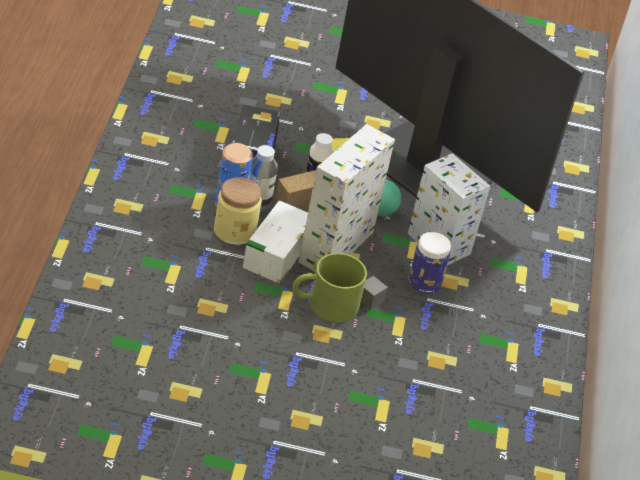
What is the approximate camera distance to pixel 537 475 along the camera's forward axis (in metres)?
2.64

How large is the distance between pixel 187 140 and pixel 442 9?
54.2 cm

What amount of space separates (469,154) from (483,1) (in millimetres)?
2270

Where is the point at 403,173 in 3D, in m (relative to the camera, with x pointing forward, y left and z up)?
(3.128, -0.157, 0.125)

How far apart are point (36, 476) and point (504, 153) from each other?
1045 millimetres

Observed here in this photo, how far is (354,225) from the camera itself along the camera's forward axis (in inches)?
114.04

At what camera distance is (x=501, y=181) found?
303.4 cm

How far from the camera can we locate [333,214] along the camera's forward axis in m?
2.81

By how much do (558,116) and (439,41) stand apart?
10.88 inches

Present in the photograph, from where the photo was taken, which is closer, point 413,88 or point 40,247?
point 413,88

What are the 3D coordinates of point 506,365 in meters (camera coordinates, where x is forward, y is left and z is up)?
(2.812, -0.316, -0.212)

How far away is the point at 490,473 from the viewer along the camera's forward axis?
2.63 meters

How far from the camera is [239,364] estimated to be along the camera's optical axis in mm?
2722

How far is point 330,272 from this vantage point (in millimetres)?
2859

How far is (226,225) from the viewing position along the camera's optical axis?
2898 millimetres

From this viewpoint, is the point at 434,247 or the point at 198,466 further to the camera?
the point at 434,247

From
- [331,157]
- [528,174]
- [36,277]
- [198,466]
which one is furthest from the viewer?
[36,277]
